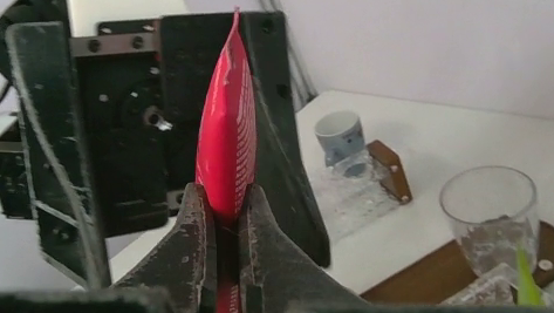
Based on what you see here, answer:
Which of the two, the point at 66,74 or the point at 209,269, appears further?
the point at 66,74

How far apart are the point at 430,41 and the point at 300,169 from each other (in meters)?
0.668

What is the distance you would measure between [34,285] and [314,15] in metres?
0.713

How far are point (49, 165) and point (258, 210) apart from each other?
0.415ft

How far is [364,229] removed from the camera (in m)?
0.692

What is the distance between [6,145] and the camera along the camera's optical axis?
1.030 ft

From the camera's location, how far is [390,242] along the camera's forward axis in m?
0.653

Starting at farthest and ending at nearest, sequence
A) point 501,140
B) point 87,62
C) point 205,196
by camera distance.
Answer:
point 501,140 → point 87,62 → point 205,196

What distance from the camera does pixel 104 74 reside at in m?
0.229

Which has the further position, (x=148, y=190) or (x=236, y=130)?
(x=148, y=190)

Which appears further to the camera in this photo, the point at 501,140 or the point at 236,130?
the point at 501,140

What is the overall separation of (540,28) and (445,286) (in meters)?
0.360

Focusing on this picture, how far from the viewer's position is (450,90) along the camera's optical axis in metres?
0.838

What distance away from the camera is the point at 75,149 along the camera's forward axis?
0.195m

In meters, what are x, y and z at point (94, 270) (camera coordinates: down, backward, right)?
(0.044, -0.191, -0.071)

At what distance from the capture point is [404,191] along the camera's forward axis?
69.2 centimetres

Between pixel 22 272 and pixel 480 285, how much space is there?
73.9 cm

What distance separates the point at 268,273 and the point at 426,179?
0.675 m

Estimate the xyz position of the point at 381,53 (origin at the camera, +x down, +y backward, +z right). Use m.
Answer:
(-0.183, -0.904, 0.182)

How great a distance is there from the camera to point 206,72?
0.784ft

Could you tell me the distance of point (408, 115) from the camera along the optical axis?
0.883m

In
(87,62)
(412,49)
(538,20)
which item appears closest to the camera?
(87,62)

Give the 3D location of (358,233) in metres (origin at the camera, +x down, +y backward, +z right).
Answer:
(0.102, -0.684, 0.106)
